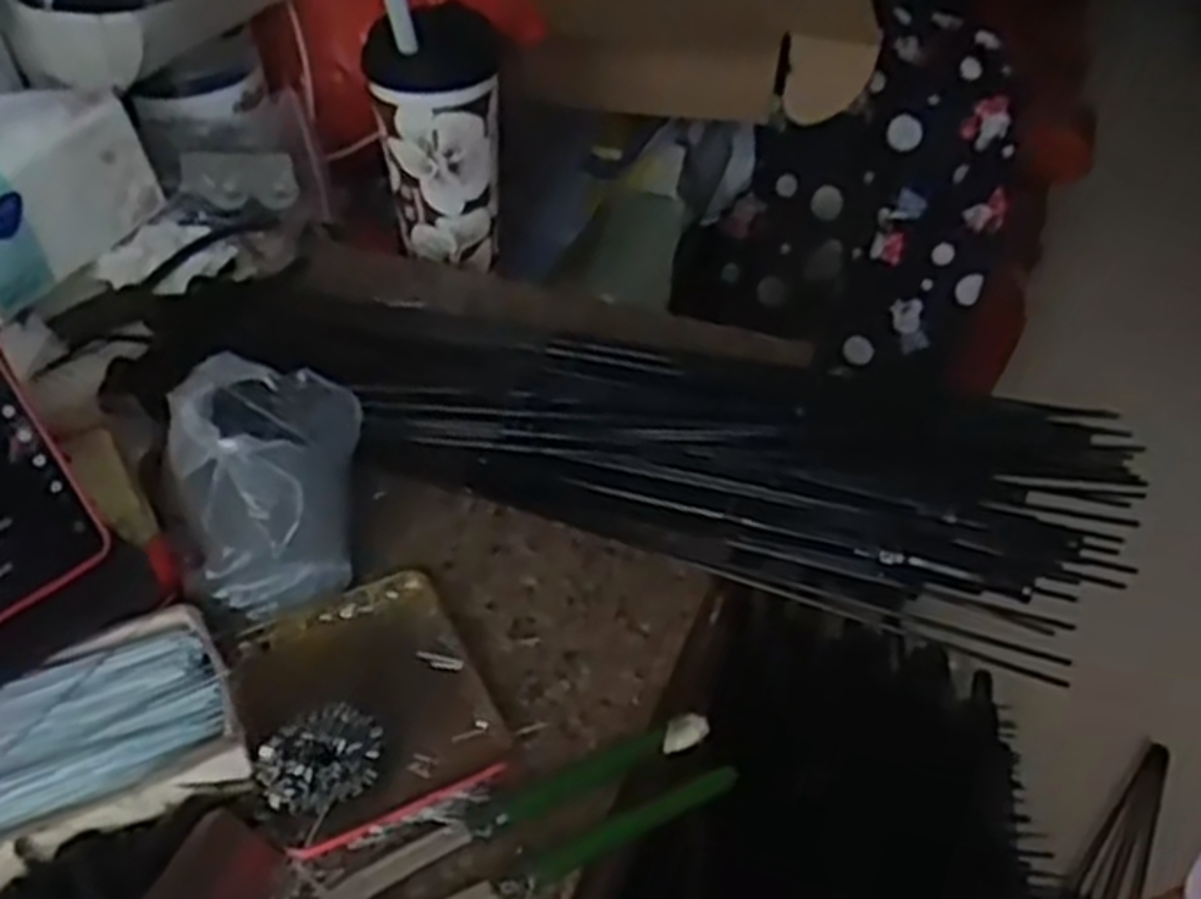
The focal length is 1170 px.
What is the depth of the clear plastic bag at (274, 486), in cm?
55.9
